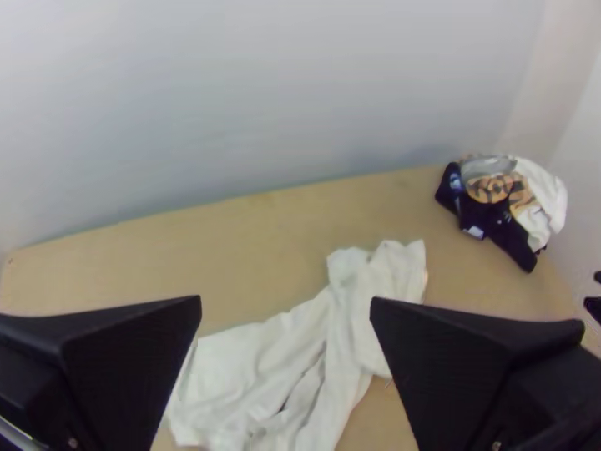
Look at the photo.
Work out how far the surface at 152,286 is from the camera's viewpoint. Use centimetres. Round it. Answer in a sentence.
From the lens, the surface at 152,286 is about 40 centimeters away.
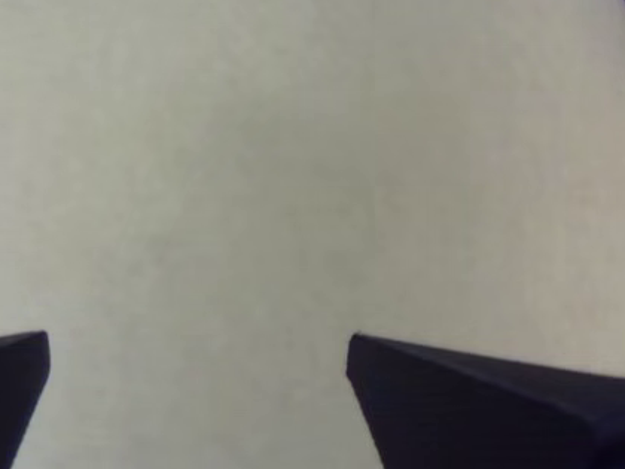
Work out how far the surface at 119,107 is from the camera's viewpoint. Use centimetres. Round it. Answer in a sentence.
From the lens, the surface at 119,107 is about 26 centimeters away.
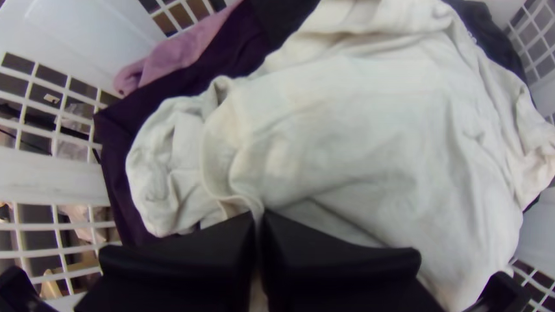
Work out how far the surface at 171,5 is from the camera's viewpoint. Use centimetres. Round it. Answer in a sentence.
From the lens, the surface at 171,5 is about 17 centimeters away.
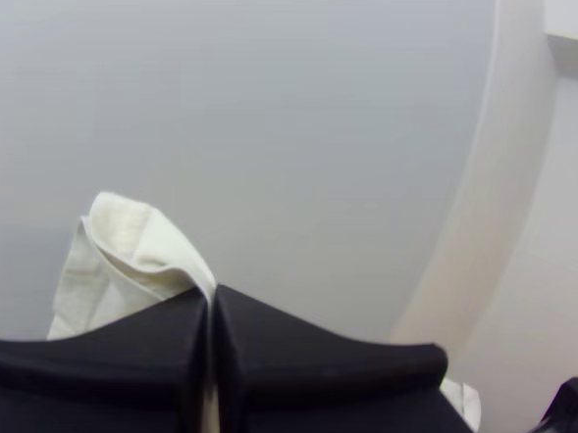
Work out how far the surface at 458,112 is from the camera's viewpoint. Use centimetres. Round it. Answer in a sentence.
From the lens, the surface at 458,112 is about 71 centimeters away.
